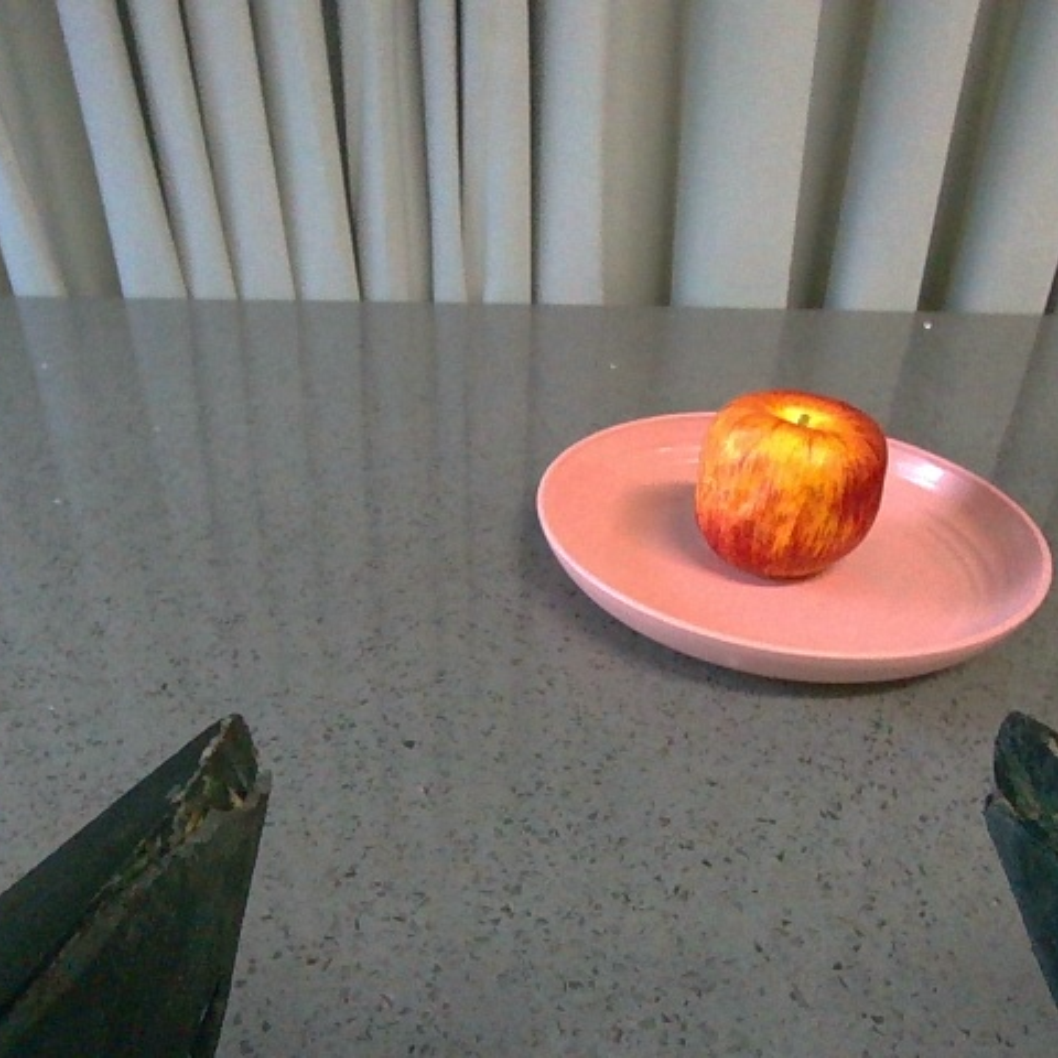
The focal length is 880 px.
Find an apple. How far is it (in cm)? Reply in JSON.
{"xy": [792, 461], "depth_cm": 30.7}
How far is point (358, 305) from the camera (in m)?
0.706
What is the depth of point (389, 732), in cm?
27.1
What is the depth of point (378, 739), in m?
0.268
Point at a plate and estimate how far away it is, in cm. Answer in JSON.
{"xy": [944, 578], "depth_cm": 34.6}
